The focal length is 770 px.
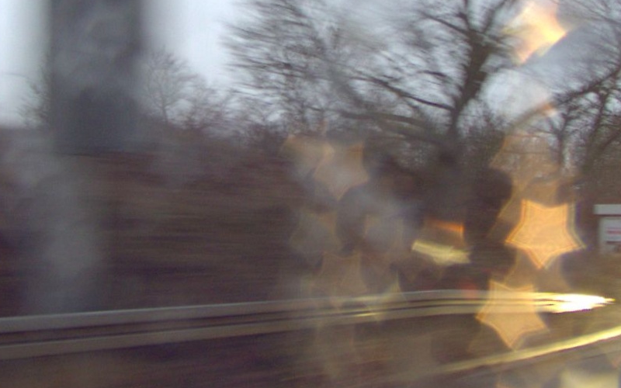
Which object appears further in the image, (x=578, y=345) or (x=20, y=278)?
(x=578, y=345)

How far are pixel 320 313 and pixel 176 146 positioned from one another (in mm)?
9963

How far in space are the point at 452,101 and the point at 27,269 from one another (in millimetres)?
14922

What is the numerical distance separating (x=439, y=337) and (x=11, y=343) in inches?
212

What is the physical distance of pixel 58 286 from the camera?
7.07 meters

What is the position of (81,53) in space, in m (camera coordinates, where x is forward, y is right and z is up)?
(7.34, -2.23, 1.32)

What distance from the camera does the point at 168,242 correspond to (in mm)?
8700

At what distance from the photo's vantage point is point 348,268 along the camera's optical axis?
32.9ft

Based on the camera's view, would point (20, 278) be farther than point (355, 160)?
No

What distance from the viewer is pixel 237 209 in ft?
33.2

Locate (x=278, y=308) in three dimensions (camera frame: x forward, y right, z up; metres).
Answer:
(7.48, -0.32, -1.07)

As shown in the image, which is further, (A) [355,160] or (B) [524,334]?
(A) [355,160]

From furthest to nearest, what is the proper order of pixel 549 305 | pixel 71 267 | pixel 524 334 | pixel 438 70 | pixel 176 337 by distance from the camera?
pixel 438 70 > pixel 549 305 > pixel 524 334 > pixel 71 267 > pixel 176 337

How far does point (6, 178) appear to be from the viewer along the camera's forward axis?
30.3 feet

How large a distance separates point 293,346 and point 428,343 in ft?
7.72

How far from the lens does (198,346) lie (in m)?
6.90

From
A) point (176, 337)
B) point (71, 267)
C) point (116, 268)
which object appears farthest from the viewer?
point (116, 268)

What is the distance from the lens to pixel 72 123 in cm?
724

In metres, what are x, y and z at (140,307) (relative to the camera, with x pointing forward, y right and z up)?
(7.49, -1.70, -1.09)

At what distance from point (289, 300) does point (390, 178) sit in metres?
14.3

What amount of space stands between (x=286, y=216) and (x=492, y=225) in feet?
46.7

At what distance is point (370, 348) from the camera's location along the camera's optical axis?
820 cm

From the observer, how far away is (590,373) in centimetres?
911
